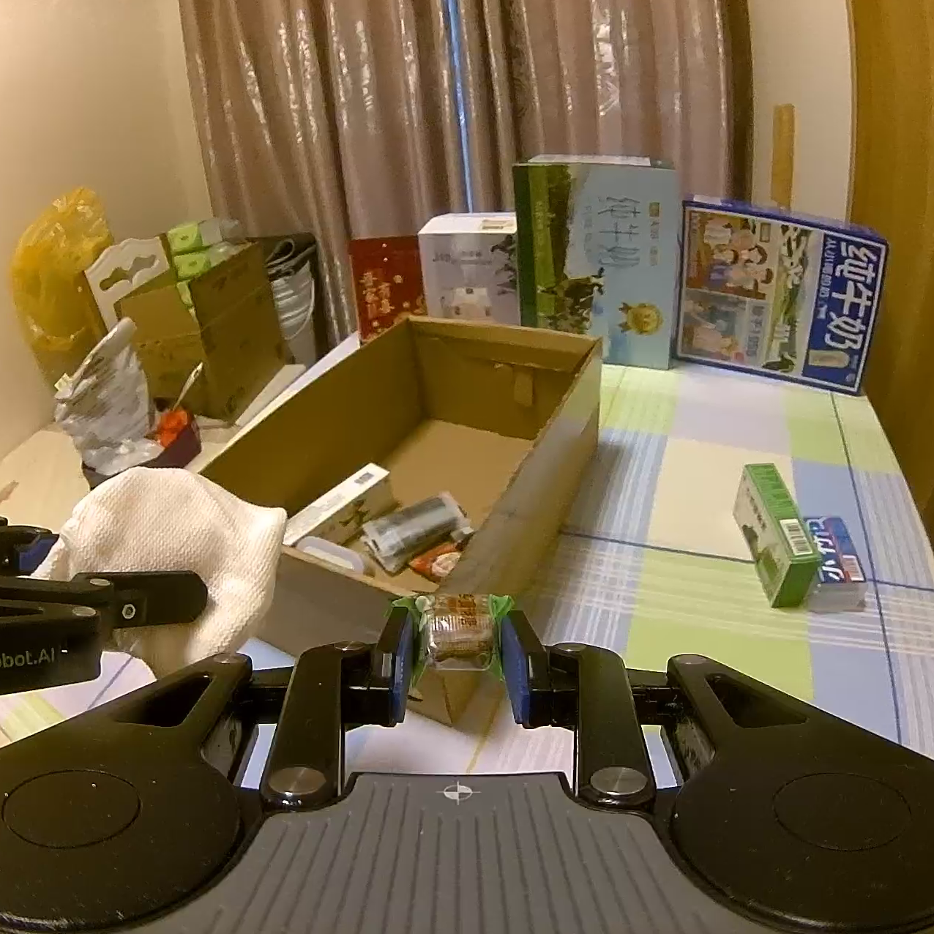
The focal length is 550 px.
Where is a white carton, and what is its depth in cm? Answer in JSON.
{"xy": [342, 510], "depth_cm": 46.4}
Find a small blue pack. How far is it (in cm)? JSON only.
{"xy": [840, 565], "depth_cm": 36.1}
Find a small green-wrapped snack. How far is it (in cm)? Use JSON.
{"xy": [456, 634], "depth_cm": 13.4}
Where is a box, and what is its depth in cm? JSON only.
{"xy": [533, 492], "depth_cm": 36.7}
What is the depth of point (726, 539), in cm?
44.5
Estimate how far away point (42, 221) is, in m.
1.125
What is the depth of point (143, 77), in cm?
129.9
